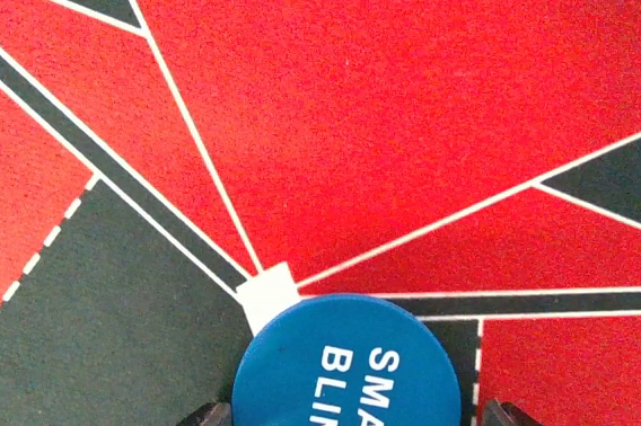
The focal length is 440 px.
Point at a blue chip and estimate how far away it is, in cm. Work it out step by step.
Location: (347, 397)
Edge pixels: (233, 406), (459, 406)
Size in pixels = 459 - 233 = 226 px
Actual size ~ 4.6 cm
Depth = focal length * actual size / size in pixels = 440 * 4.6 / 226 = 9.0 cm
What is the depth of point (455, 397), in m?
0.089
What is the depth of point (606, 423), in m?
0.096
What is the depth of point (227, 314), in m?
0.094
